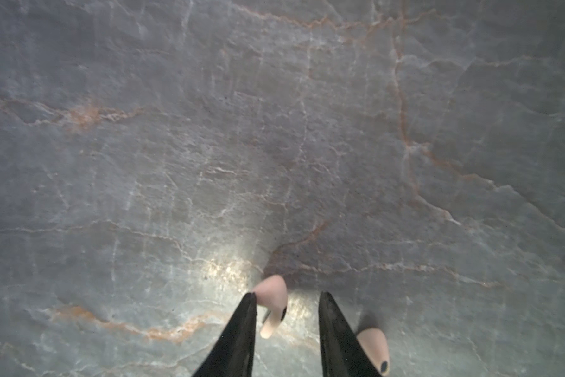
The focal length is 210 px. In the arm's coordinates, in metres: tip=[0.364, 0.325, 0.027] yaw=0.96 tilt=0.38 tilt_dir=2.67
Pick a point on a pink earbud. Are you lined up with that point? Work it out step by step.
Pink earbud: at (271, 302)
Going straight down, the gripper lands at: (287, 298)
Gap right in the picture ≈ -0.007 m
Gap up in the picture ≈ -0.002 m
Picture right, in the arm's axes = (cos(yaw), sin(yaw)) = (cos(0.96), sin(0.96)) = (0.574, 0.819)
Picture up, in the arm's axes = (-sin(yaw), cos(yaw)) = (-0.819, 0.574)
Move = gap right × picture right + gap up × picture up = -0.007 × (0.574, 0.819) + (-0.002) × (-0.819, 0.574) = (-0.002, -0.007) m
Goal = tip + move = (0.364, 0.325) + (-0.002, -0.007) = (0.362, 0.318) m
Distance to move = √((-0.002)² + (-0.007)²) = 0.007 m
Lined up (within 0.02 m)? 0.007 < 0.02, so yes
